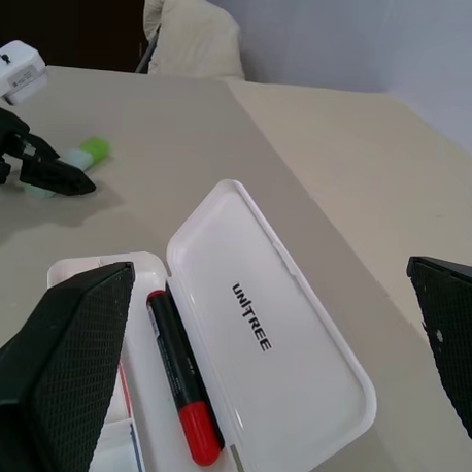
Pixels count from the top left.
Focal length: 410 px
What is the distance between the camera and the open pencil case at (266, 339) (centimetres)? Maybe 24.4 centimetres.
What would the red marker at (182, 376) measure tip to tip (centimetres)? It's about 12.3 centimetres long.
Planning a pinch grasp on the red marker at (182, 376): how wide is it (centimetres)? About 2.0 centimetres, judging by the image.
